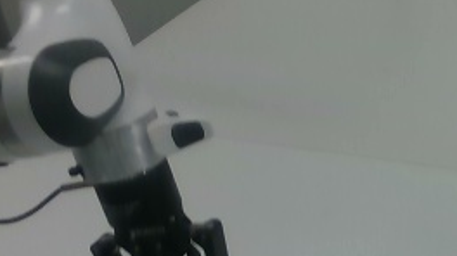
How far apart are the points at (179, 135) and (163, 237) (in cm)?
10.5
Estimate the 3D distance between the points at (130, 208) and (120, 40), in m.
0.158
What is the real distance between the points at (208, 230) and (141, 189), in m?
0.076
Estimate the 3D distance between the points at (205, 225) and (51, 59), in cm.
23.5
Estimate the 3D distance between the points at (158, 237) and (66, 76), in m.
0.219
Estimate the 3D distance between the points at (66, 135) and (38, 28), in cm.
9.8
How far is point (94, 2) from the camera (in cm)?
93.6
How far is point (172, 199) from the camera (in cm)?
101.8
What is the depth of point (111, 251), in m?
1.065
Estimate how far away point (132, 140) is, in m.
0.972
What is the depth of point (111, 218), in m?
1.011
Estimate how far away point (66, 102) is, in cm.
86.6
